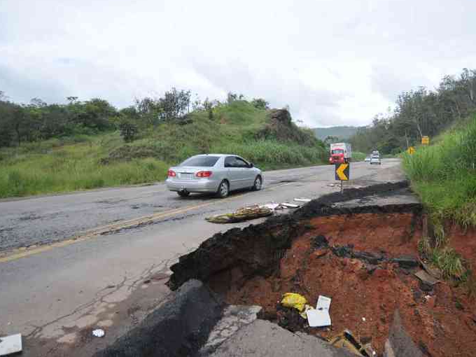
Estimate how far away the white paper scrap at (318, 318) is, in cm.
337.3
